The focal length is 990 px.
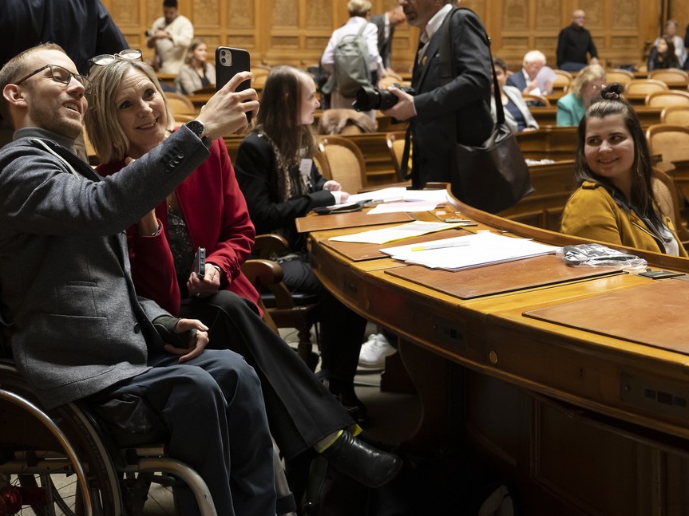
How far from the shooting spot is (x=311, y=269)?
3.32 m

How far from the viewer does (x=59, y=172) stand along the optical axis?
1.80 meters

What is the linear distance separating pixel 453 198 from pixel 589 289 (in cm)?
144

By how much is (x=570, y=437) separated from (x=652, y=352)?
0.81 m

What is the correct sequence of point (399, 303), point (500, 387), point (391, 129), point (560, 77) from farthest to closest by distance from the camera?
point (560, 77) → point (391, 129) → point (500, 387) → point (399, 303)

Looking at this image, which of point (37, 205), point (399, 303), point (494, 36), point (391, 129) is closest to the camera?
point (37, 205)

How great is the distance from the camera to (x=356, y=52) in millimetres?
7139

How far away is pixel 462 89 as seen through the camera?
3.60m

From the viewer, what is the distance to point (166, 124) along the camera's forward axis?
92.5 inches

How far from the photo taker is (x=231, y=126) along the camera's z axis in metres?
1.88

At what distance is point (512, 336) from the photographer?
1.72 meters

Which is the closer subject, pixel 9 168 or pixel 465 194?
pixel 9 168

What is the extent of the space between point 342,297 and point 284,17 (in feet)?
35.3

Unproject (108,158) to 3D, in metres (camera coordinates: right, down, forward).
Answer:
(-0.55, -0.23, 2.28)

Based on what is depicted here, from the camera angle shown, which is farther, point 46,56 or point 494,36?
point 494,36

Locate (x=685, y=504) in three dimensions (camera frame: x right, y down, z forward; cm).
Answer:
(62, 45, 186)

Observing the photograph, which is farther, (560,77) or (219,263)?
(560,77)

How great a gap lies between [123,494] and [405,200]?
1982mm

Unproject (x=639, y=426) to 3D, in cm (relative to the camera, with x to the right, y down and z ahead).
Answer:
(47, 27, 163)

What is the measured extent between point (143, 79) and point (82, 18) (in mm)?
702

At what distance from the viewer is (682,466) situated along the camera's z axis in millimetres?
1842

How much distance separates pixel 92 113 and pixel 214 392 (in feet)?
2.69

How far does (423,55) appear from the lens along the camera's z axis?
3804mm
